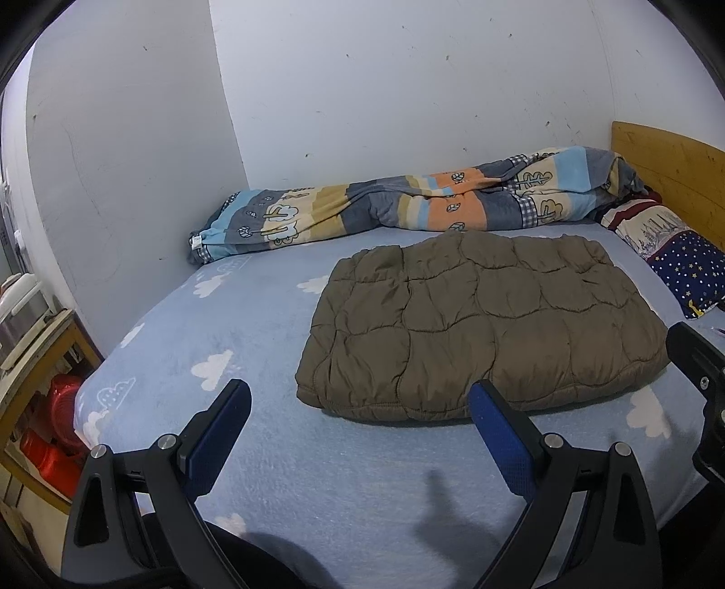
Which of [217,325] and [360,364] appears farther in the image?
[217,325]

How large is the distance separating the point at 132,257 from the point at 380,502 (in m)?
0.928

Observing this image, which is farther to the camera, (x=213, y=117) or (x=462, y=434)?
(x=213, y=117)

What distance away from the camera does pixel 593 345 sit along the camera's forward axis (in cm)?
23.2

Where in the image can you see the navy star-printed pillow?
(689,267)

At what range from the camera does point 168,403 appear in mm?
377

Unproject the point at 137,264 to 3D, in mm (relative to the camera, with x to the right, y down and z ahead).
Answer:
(-720, -123, 676)

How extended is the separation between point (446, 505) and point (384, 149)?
4.079ft

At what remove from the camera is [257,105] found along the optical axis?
1017mm

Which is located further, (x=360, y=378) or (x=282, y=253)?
(x=282, y=253)

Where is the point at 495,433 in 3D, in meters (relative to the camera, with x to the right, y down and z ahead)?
(0.048, 0.047, 0.083)

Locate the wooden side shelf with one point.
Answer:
(41, 345)

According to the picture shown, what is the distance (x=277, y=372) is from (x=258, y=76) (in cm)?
132.7

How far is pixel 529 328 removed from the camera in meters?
0.267

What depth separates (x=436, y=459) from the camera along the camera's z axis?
260 mm

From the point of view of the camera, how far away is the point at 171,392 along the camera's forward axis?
402 mm

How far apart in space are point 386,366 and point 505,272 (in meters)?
0.205

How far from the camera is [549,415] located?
0.858 ft

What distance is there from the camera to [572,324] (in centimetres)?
25.8
